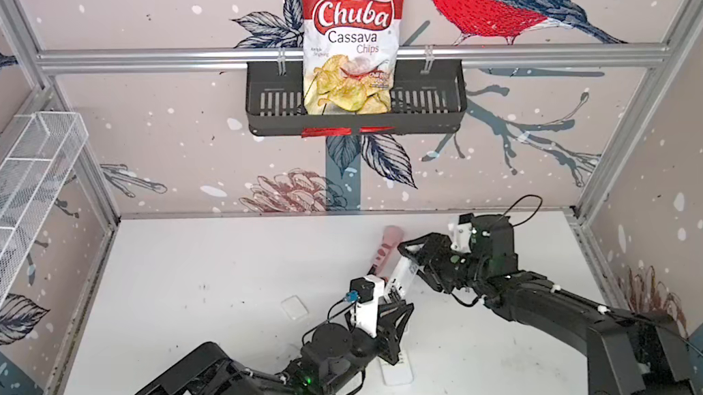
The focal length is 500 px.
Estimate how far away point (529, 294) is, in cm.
68.3
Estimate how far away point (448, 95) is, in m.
0.963
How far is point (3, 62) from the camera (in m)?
0.893
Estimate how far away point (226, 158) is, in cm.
114.7
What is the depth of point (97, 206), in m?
1.214
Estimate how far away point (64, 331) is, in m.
1.077
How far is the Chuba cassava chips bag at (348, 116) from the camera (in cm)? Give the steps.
Actual span: about 15.8 cm
Edges: (306, 115), (391, 116)
Span in pixels = sqrt((391 - 306)^2 + (116 - 115)^2) = 85 px
Depth = focal length * actual span / span in pixels = 500 * 15.8 / 85 = 92.9 cm
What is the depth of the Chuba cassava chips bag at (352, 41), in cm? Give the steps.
Actual span: about 16.5 cm
Edges: (304, 41), (399, 41)
Span in pixels = 399 - 304 = 95 px
Depth = focal length * actual span / span in pixels = 500 * 16.5 / 95 = 86.8 cm
